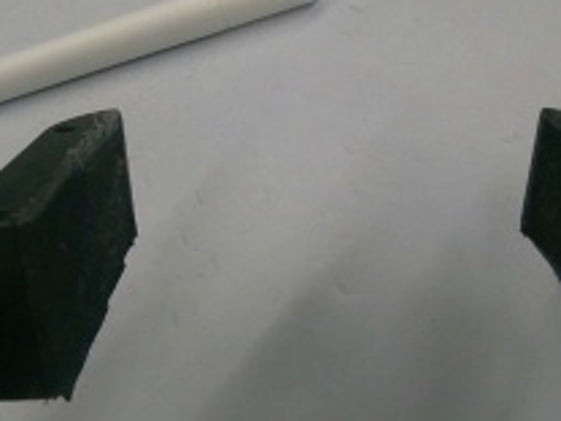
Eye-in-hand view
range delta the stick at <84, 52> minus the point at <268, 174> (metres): 0.028
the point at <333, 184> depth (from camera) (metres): 0.137
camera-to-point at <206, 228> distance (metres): 0.140
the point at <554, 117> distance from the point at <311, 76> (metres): 0.073
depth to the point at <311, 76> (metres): 0.155
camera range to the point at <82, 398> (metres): 0.127
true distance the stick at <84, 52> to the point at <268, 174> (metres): 0.072
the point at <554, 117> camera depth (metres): 0.095
